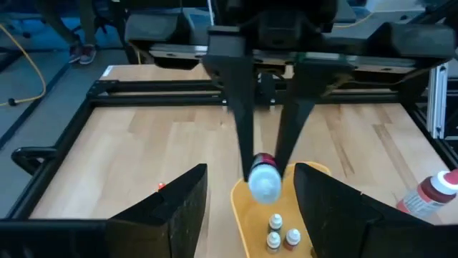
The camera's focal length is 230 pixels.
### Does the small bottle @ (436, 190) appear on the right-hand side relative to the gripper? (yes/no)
yes

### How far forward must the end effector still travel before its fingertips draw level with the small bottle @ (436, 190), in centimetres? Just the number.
15.8

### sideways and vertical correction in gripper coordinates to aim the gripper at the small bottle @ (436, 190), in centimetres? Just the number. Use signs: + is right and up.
25.5, -11.7

